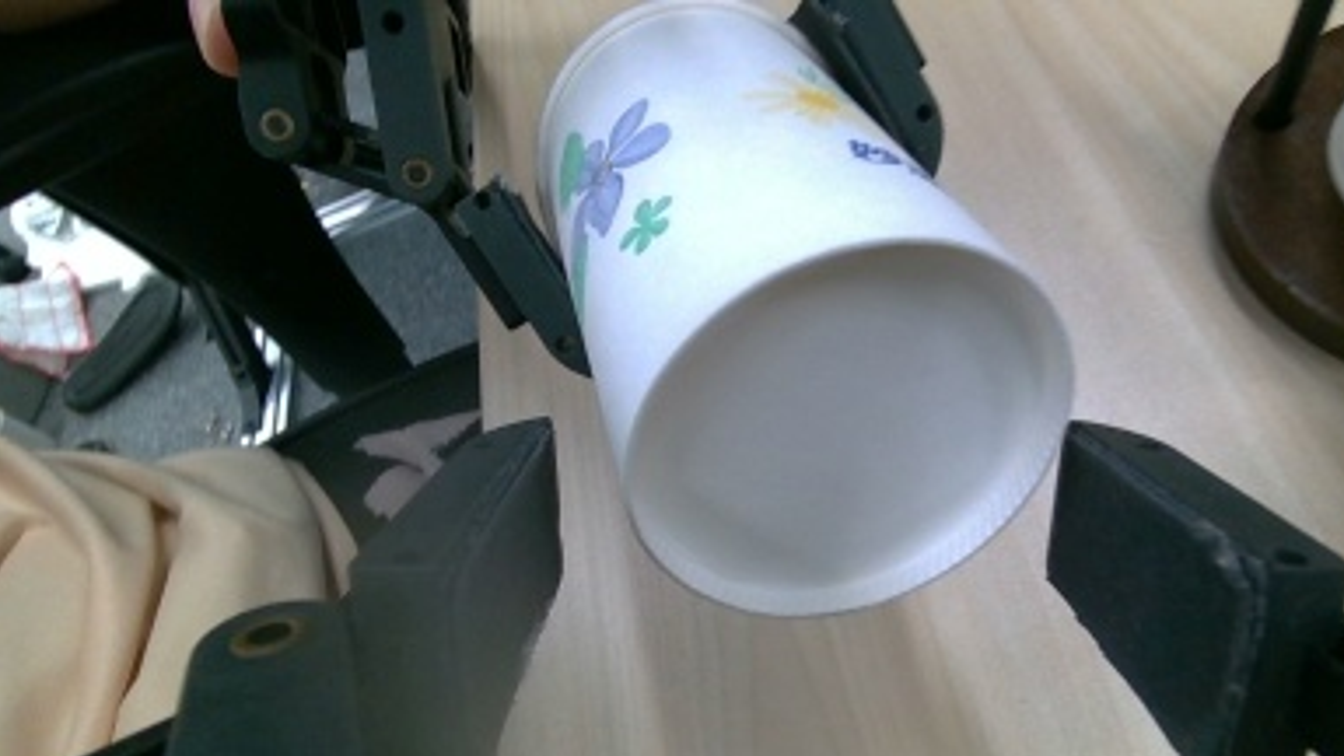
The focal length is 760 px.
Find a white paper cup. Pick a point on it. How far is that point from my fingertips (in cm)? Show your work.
Where the fingertips would meet: pixel (797, 463), depth ≈ 11.2 cm
White paper cup: pixel (827, 344), depth ≈ 8.0 cm
Forward = object depth − fingertip depth = 8.0 − 11.2 = -3.2 cm
Right of the fingertips ≈ 0.1 cm
Down from the fingertips ≈ -1.4 cm
Distance = √(forward² + right² + down²) = √((-3.2)² + 0.1² + (-1.4)²) = 3.5 cm
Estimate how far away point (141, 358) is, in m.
1.245
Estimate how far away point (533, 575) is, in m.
0.085
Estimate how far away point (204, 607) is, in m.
0.251
